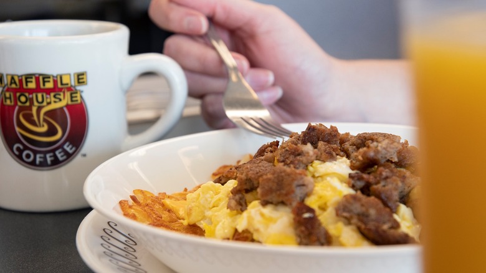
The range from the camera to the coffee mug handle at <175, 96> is 53 centimetres.
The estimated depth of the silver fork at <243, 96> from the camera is 56 centimetres.
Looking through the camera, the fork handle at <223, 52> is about 62 centimetres away.
